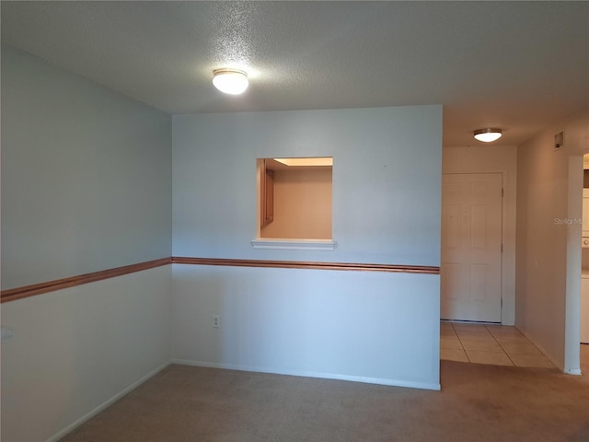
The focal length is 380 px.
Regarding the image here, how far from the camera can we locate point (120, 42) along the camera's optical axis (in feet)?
6.59

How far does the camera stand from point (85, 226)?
2.60 metres

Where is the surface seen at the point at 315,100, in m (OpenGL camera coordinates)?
(0.17, 0.97, -3.05)

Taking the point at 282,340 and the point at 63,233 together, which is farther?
the point at 282,340

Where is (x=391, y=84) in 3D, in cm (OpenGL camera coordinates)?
(67, 94, -262)

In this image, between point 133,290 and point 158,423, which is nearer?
point 158,423

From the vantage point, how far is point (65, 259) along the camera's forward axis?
2.45 meters

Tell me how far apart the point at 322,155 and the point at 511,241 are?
3.19 meters

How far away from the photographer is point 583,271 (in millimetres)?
4348

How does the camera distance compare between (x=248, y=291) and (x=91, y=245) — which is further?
(x=248, y=291)

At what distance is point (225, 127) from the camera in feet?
11.6

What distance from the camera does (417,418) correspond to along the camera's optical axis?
2.70m

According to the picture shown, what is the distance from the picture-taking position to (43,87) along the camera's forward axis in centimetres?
227

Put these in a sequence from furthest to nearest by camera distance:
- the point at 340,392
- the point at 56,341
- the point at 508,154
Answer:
the point at 508,154, the point at 340,392, the point at 56,341

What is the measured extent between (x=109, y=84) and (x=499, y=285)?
16.5ft

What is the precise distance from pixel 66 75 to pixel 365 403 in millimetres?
3111

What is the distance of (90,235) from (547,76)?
3.21 meters

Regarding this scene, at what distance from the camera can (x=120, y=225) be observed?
2947 mm

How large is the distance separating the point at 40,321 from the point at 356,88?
100 inches

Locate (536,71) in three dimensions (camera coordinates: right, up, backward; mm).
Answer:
(1485, 919, -2334)

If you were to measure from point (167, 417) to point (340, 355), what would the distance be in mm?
1472

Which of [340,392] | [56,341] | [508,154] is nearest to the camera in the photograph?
[56,341]

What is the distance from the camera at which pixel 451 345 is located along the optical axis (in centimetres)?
425
